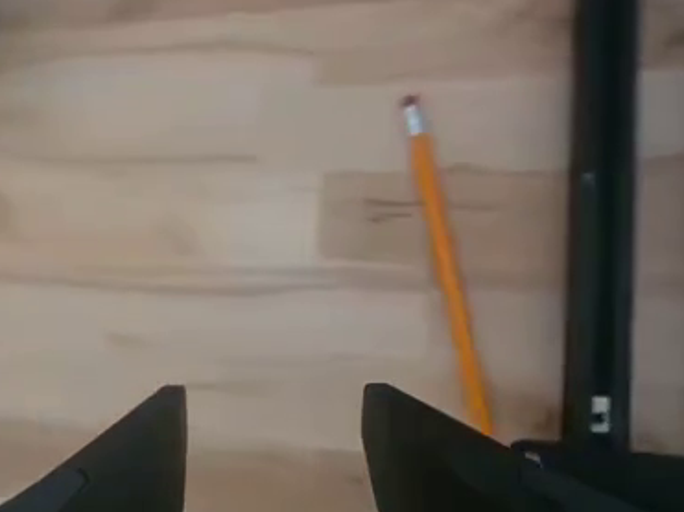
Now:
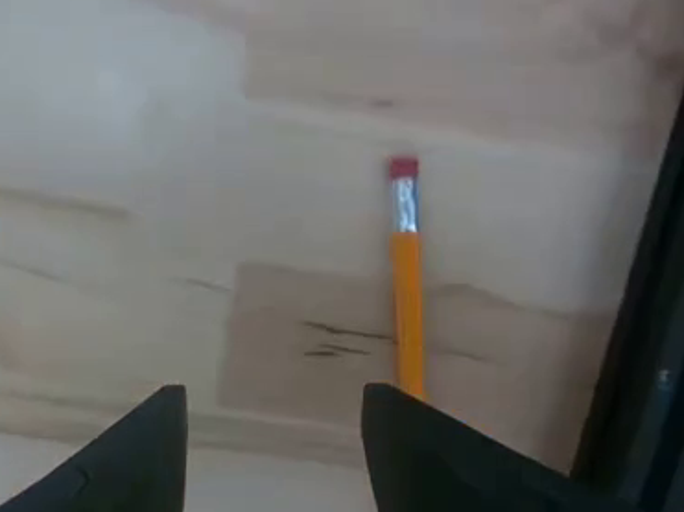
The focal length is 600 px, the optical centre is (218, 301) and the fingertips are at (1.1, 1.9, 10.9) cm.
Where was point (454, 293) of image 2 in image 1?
[458, 169]
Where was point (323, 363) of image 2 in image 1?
[385, 225]
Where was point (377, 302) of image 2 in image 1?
[410, 184]
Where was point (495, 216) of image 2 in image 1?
[472, 120]
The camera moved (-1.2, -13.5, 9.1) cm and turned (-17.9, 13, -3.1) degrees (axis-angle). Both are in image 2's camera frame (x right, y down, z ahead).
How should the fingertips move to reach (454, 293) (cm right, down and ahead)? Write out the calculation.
In image 1: (458, 169)
Lens distortion: small
Without the rotation = (458, 169) rotated by (17.9, -13, 3.1) degrees = (341, -22)
Parallax in y = -22 - 293 = -315 px
Pixels from centre = -22 - 301 = -323 px
Depth = (focal length × move down - pixels from centre × move ahead) / parallax = (600 × (-13.5) - (-323) × 9.1) / (-315) = (-8100 - (-2939.3)) / (-315) = -5160.7 / (-315) = 16.4 cm
Right of the camera = (x - centre x) × depth / focal length = (454 - 218) × 16.4 / 600 = 6.5 cm
Down from the camera = (y - centre y) × depth / focal length = (293 - 301) × 16.4 / 600 = -0.2 cm
Offset = (right, down, depth) - fingertips = (6.5, -0.2, 16.4) - (1.1, 1.9, 10.9) = (5.4, -2.1, 5.5) cm
Is that point where the fingertips would close? no
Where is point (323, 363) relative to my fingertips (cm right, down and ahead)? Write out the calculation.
In image 1: (385, 225)
Lens distortion: small
Without the rotation = (385, 225) rotated by (17.9, -13, 3.1) degrees = (262, 33)
Parallax in y = 33 - 363 = -330 px
Pixels from centre = 33 - 301 = -268 px
Depth = (focal length × move down - pixels from centre × move ahead) / parallax = (600 × (-13.5) - (-268) × 9.1) / (-330) = (-8100 - (-2438.8)) / (-330) = -5661.2 / (-330) = 17.2 cm
Right of the camera = (x - centre x) × depth / focal length = (323 - 218) × 17.2 / 600 = 3.0 cm
Down from the camera = (y - centre y) × depth / focal length = (363 - 301) × 17.2 / 600 = 1.8 cm
Offset = (right, down, depth) - fingertips = (3.0, 1.8, 17.2) - (1.1, 1.9, 10.9) = (1.9, -0.1, 6.3) cm
Is that point where the fingertips would close? no
